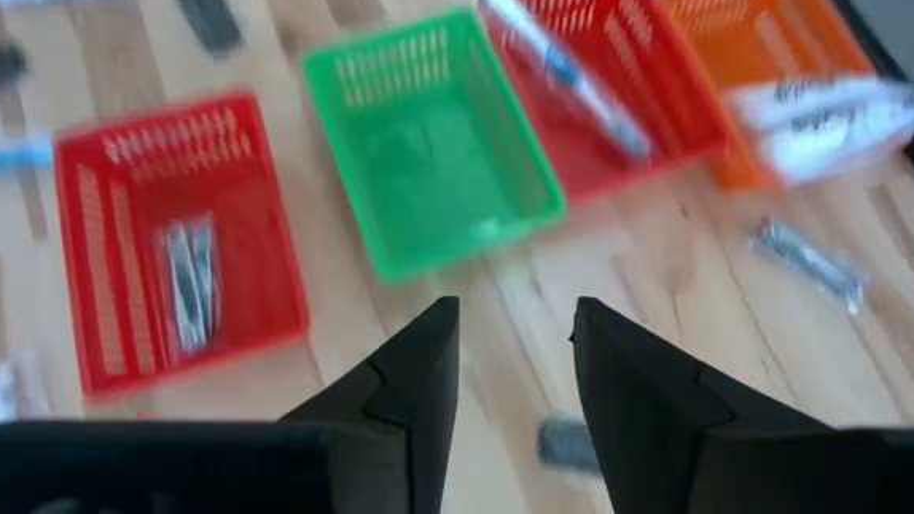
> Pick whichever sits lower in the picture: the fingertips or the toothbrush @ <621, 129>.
the fingertips
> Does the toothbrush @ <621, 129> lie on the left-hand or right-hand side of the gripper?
right
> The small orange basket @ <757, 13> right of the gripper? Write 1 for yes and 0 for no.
1
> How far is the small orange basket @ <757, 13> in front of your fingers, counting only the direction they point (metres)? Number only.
0.328
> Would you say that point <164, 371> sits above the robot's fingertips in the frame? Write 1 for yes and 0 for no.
0
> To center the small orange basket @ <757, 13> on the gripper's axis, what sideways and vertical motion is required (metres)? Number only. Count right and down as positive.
0.209, -0.072
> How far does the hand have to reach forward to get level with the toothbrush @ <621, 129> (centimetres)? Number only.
25.3
